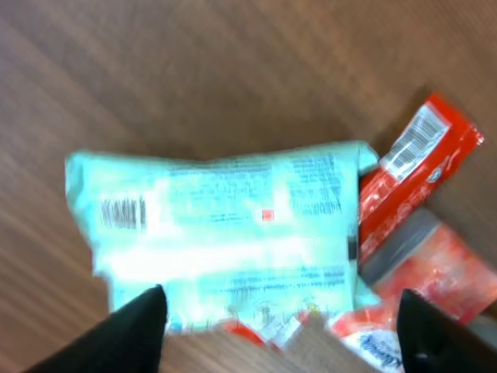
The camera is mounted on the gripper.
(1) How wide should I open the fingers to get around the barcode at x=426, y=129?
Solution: About 1.5 centimetres across.
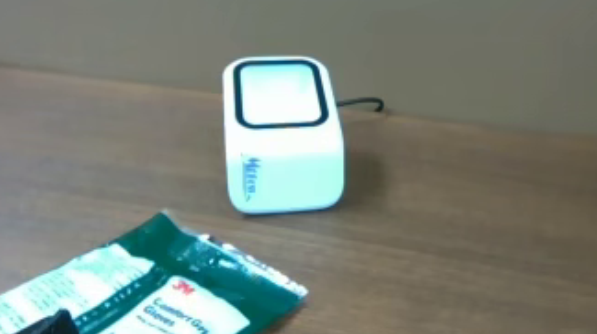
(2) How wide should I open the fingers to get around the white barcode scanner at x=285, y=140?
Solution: About 8.7 centimetres across.
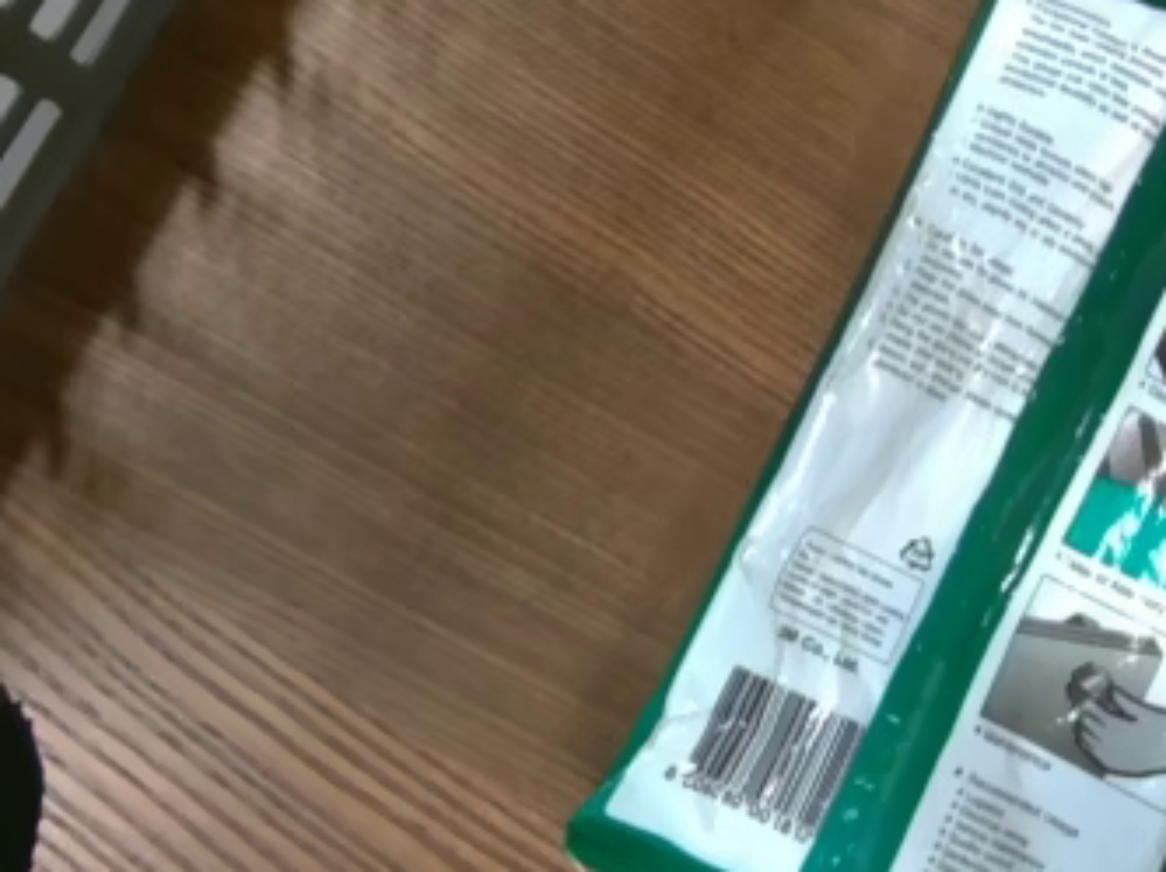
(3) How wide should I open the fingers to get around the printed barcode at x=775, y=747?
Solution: About 3.5 centimetres across.
